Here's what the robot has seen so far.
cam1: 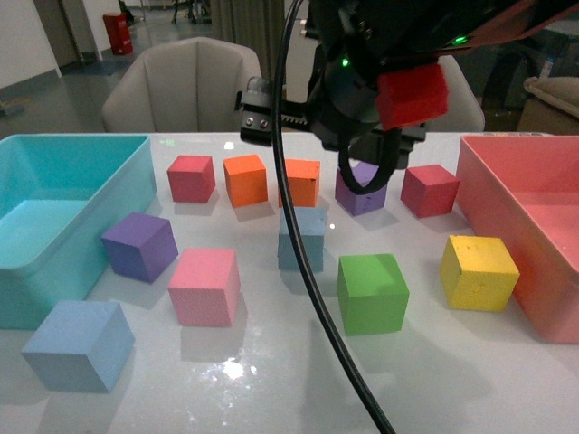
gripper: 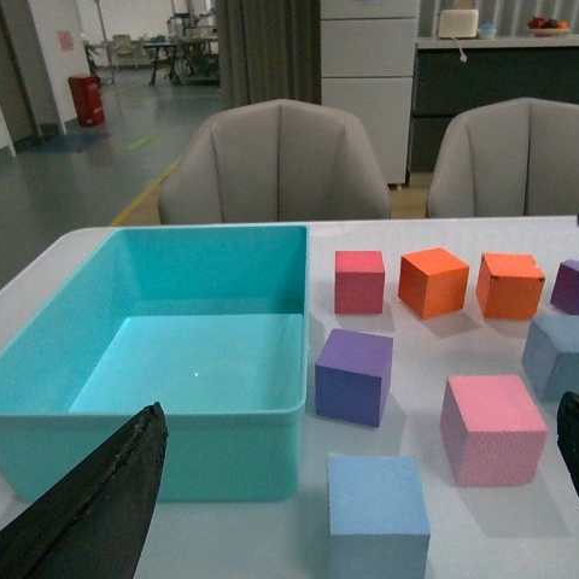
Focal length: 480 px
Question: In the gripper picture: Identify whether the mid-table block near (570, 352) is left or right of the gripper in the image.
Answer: right

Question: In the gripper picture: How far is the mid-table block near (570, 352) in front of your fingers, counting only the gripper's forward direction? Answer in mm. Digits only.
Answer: 264

